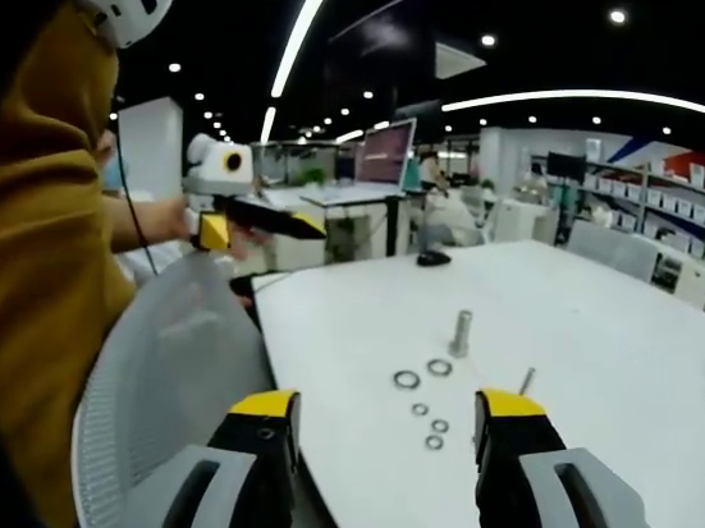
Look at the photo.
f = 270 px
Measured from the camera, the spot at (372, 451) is 21.6 centimeters away.
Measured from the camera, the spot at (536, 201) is 275.4 centimeters away.
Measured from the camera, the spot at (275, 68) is 285.9 centimeters away.
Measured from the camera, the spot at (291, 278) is 63.9 centimeters away.
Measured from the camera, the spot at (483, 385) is 29.1 centimeters away.
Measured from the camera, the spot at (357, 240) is 277.3 centimeters away.
